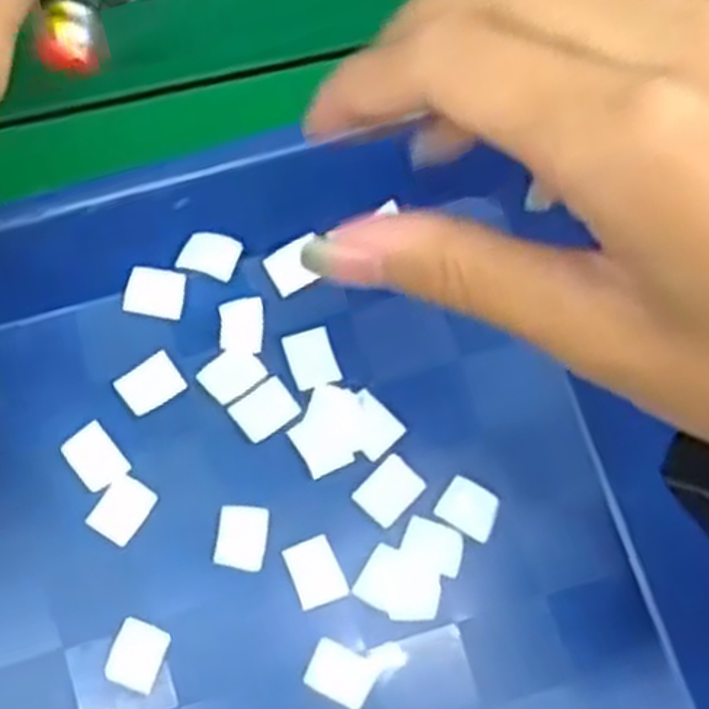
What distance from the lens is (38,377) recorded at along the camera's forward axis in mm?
351

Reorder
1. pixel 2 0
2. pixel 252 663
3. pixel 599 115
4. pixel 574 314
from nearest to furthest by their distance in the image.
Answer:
pixel 599 115, pixel 574 314, pixel 2 0, pixel 252 663

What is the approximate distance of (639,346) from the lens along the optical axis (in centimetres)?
20.4

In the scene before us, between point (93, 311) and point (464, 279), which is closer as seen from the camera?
point (464, 279)

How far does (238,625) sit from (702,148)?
218 mm

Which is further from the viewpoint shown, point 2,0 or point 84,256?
point 84,256

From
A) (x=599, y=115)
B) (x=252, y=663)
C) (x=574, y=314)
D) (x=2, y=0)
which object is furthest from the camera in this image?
(x=252, y=663)

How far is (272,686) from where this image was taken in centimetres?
33.4

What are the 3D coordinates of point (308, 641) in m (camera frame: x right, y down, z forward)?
(-0.015, 0.091, 0.339)

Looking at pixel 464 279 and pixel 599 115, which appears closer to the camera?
pixel 599 115

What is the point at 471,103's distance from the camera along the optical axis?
0.197m

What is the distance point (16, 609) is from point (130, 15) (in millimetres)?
257

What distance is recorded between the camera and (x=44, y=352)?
1.157 ft

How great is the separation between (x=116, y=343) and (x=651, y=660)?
203 mm

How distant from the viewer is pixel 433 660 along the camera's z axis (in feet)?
1.133

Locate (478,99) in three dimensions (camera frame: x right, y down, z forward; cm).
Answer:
(2.2, -4.6, 19.6)

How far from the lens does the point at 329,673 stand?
13.28 inches

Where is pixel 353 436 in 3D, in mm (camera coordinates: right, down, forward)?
(-1, 27, 358)

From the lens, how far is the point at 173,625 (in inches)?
13.21

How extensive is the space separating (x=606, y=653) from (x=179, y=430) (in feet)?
0.512

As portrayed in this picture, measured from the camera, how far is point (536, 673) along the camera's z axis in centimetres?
35.3

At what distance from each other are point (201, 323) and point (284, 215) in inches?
1.82

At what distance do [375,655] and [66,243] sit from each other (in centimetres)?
16.9
